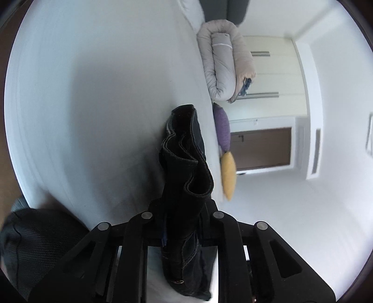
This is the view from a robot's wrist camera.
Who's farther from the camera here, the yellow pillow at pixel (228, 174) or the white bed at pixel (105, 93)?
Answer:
Farther: the yellow pillow
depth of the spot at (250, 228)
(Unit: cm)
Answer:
Estimated at 7.3 cm.
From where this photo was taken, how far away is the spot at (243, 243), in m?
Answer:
Its depth is about 0.067 m.
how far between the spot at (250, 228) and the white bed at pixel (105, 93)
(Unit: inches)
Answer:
Roughly 5.6 in in a straight line.
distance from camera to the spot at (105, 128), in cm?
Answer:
Looks like 9.7 cm.
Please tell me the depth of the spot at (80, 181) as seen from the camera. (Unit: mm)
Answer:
About 71 mm from the camera.
